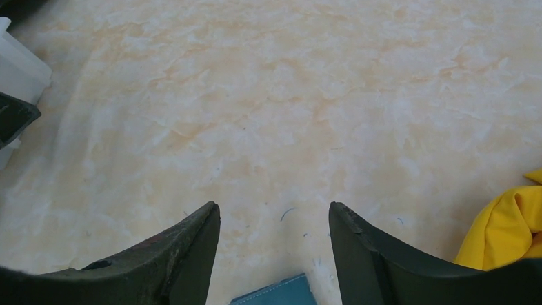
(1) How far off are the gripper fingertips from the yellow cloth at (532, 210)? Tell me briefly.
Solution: Approximately 17.2 cm.
